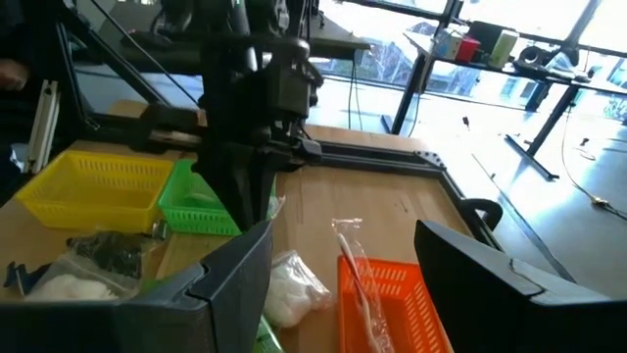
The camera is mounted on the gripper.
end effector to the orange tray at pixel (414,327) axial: 19.1 cm.
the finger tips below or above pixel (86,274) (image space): Above.
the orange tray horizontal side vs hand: Right.
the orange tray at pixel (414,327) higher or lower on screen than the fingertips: Lower.
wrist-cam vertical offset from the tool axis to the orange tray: Down by 24.5 cm.
